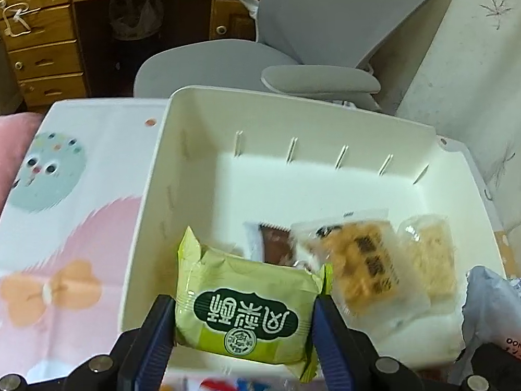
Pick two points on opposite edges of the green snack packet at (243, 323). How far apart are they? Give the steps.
True size ≈ 3.5 cm
Endpoints: (235, 357), (258, 262)
Size in the image = √((258 − 235)² + (357 − 262)²) = 98 px
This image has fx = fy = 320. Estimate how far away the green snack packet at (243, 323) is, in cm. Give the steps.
Depth = focal length × true size / size in the image = 320 × 3.5 / 98 = 11.4 cm
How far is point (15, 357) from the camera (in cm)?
22.1
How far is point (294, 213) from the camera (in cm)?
32.7
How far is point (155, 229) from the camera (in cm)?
24.4
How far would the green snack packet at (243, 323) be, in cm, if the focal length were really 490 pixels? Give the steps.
Depth = focal length × true size / size in the image = 490 × 3.5 / 98 = 17.5 cm
